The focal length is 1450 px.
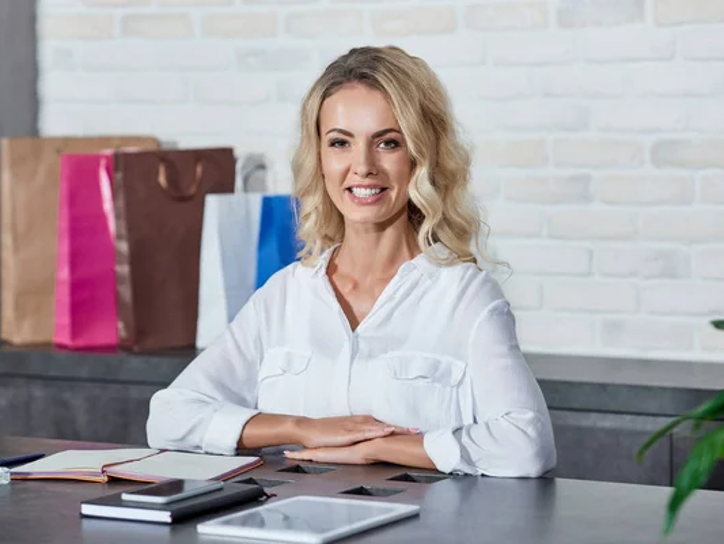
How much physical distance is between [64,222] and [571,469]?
1.43 meters

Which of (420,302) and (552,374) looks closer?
(420,302)

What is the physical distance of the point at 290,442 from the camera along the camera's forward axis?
97.7 inches

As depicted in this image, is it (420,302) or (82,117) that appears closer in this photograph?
(420,302)

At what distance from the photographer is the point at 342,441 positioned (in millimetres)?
2377

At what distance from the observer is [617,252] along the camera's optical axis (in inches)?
136

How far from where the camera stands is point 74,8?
407 centimetres

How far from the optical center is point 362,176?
264cm

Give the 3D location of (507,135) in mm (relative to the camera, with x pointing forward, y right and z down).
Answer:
(3548, 357, -335)

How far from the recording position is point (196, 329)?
146 inches

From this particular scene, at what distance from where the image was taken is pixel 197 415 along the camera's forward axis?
2579 millimetres

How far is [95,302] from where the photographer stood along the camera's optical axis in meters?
3.70

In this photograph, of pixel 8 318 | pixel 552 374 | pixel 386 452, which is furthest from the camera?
pixel 8 318

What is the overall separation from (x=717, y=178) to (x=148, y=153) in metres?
1.37

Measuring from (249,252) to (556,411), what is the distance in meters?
0.91

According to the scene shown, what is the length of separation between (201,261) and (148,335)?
234 millimetres

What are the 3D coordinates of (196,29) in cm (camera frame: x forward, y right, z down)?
(392, -45, -66)

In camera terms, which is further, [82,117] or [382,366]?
[82,117]

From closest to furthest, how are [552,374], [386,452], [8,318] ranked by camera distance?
[386,452] < [552,374] < [8,318]

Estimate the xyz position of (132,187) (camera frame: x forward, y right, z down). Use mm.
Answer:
(3554, -564, -209)

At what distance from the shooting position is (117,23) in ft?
13.2

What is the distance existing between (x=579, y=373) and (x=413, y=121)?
0.82 metres

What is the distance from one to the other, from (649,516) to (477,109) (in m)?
1.84
